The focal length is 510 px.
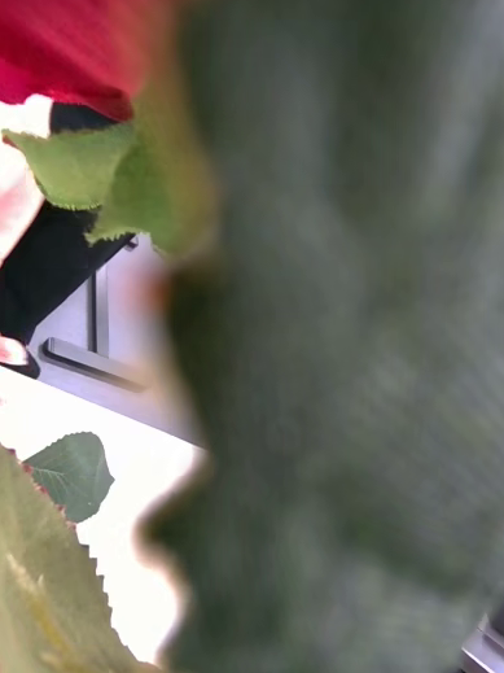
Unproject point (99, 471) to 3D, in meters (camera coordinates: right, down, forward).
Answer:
(-0.157, 0.139, 0.516)

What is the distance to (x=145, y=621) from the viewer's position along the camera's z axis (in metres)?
0.49

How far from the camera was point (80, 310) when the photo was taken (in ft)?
5.93

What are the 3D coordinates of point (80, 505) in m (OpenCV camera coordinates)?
(-0.169, 0.166, 0.494)

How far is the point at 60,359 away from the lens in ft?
5.24

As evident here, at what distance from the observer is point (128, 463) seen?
57.9cm

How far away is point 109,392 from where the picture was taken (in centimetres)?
170.2

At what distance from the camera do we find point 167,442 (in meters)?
0.65

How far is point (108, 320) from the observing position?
1862mm

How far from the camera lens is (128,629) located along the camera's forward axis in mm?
471

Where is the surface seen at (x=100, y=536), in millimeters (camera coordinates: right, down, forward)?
(-152, 200, 501)

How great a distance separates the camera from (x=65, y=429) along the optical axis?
534 mm
